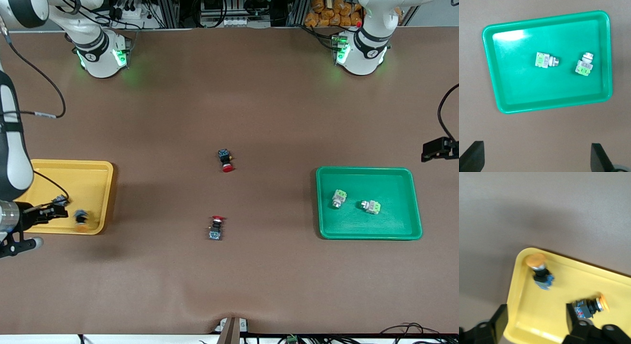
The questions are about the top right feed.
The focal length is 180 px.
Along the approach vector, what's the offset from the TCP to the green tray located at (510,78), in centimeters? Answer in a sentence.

Along where the gripper points, the separation between its tips and the green tray located at (510,78) is 37.0 centimeters.

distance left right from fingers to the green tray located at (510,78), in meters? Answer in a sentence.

Measured sideways from the fingers, the position of the green tray located at (510,78) is 0.102 meters left.

